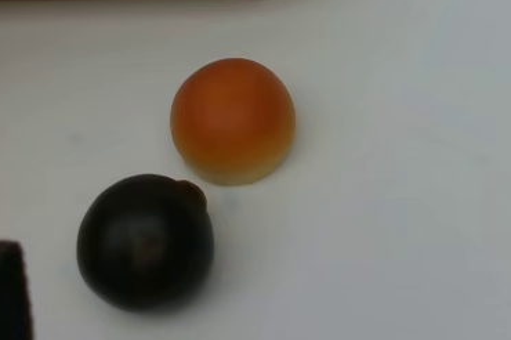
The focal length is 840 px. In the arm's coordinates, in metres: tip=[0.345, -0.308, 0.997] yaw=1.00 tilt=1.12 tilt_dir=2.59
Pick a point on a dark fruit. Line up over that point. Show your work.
Dark fruit: at (145, 241)
Going straight down, the gripper lands: below the image
Offset right in the image ≈ -0.082 m
Offset up in the image ≈ 0.132 m
Image right, in the arm's axes = (cos(yaw), sin(yaw)) = (cos(1.00), sin(1.00)) = (0.540, 0.841)
Image up, in the arm's axes = (-sin(yaw), cos(yaw)) = (-0.841, 0.540)
Move = offset right × image right + offset up × image up = -0.082 × (0.540, 0.841) + 0.132 × (-0.841, 0.540) = (-0.155, 0.002) m
Target = tip + move = (0.345, -0.308) + (-0.155, 0.002) = (0.190, -0.306) m
Length of the move = √((-0.155)² + 0.002²) = 0.155 m
Lined up before moving (within 0.02 m)? 0.155 ≥ 0.02, so no
